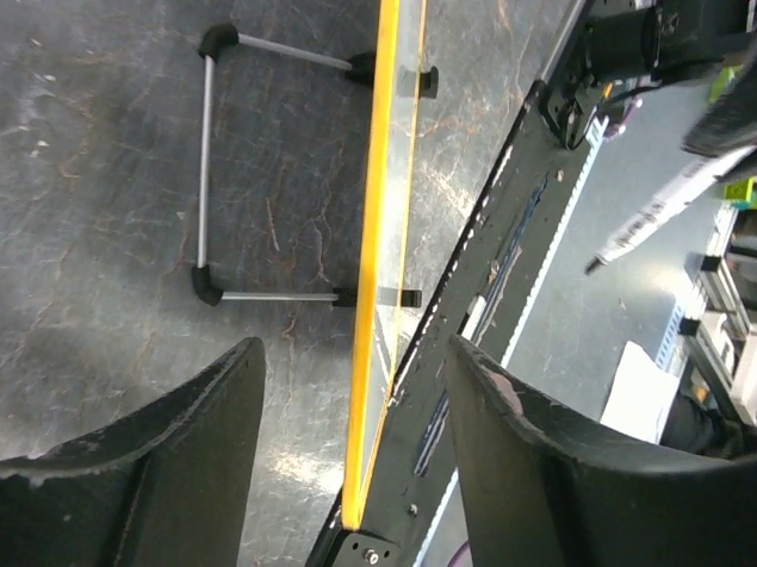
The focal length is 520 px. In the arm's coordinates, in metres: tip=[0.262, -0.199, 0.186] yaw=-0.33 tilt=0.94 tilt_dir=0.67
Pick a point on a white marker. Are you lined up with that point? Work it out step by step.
White marker: pixel (700, 174)
Spot straight below the gripper: (165, 282)
Error right in the picture ≈ 0.117 m
Error up in the picture ≈ 0.052 m
Picture right, in the arm's axes = (cos(yaw), sin(yaw)) = (cos(-0.33), sin(-0.33)) = (0.946, -0.324)
Picture up, in the arm's axes = (-sin(yaw), cos(yaw)) = (0.324, 0.946)
Move = error right · picture right + error up · picture up = 0.117 · (0.946, -0.324) + 0.052 · (0.324, 0.946) = (0.128, 0.011) m
Goal = tip + move = (0.262, -0.199) + (0.128, 0.011) = (0.390, -0.188) m
Length of the move = √(0.128² + 0.011²) = 0.128 m
Lined up (within 0.02 m)? 0.128 ≥ 0.02, so no
